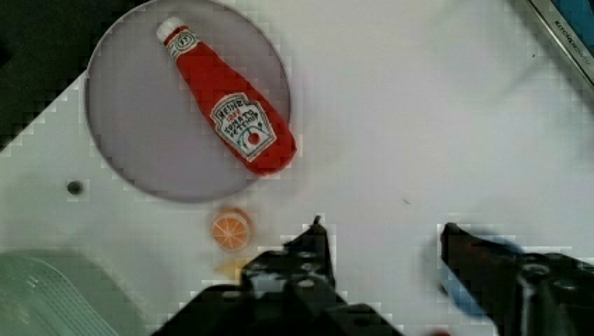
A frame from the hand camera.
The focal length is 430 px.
green basket (x, y) - (x=49, y=297)
distance from the table located at (x=434, y=119) to pixel (x=88, y=256) - 45.8 cm
pixel of the ketchup - (x=229, y=116)
